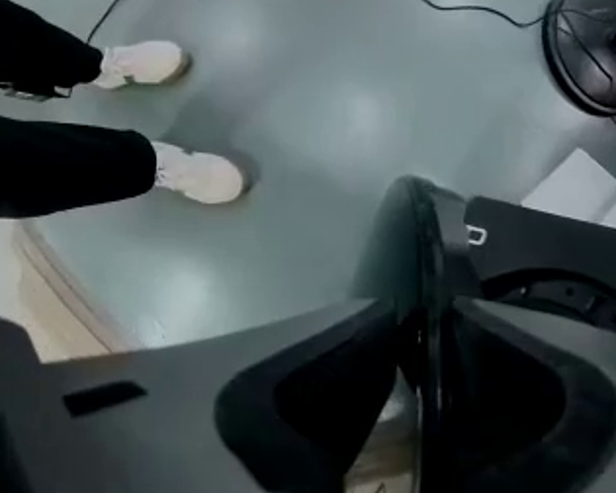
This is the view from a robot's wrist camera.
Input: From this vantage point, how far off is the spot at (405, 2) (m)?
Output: Approximately 0.530 metres.
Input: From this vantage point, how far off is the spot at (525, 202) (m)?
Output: Approximately 0.599 metres.
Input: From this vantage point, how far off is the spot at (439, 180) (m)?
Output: Approximately 0.637 metres.
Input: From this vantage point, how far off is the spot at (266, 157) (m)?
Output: Approximately 0.700 metres.
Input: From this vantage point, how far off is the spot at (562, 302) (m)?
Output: Approximately 0.242 metres.
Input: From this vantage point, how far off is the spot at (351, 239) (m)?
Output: Approximately 0.713 metres.
